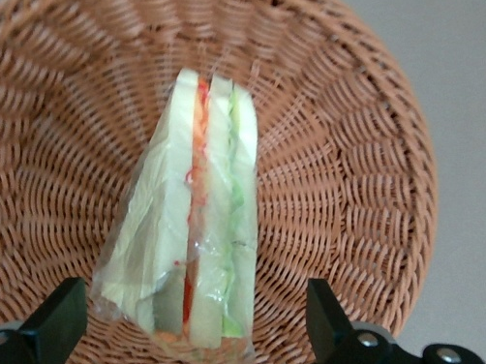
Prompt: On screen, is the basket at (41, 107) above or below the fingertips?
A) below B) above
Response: B

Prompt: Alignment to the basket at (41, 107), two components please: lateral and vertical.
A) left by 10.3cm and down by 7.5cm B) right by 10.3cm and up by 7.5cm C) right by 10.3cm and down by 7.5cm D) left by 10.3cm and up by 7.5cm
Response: D

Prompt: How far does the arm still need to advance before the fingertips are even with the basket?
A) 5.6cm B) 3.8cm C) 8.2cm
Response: C

